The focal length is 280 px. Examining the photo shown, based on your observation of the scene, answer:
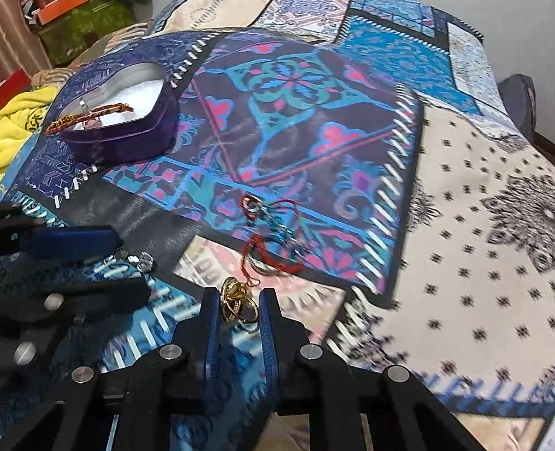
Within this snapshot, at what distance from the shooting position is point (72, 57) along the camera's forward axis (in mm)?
1102

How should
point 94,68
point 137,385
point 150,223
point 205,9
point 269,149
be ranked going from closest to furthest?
point 137,385, point 150,223, point 269,149, point 94,68, point 205,9

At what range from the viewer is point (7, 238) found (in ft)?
0.316

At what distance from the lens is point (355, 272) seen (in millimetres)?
146

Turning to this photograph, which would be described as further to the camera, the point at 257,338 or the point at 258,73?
the point at 258,73

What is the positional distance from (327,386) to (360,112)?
18.0 cm

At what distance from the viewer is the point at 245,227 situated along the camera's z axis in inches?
6.20

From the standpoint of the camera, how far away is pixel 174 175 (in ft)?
0.571

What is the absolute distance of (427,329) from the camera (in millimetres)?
114

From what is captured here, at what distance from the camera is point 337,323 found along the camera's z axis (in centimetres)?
13.1

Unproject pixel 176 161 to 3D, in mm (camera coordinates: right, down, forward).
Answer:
(-67, -44, 181)

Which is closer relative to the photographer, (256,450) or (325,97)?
(256,450)

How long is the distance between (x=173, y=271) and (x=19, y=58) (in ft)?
6.309

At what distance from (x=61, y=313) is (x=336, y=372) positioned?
95mm

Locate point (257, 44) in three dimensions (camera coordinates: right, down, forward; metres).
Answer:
(-0.013, -0.172, 0.232)

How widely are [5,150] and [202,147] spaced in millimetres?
436

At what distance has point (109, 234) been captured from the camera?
0.138 m

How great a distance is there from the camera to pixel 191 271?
0.140 metres

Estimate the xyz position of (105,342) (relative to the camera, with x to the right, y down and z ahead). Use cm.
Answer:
(-7.9, 5.6, 10.8)

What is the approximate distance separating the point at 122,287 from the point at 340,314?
103 mm

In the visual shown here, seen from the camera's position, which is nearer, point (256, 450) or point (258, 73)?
point (256, 450)

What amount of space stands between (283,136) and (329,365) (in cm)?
15.1

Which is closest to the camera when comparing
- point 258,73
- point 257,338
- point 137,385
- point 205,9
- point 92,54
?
point 137,385
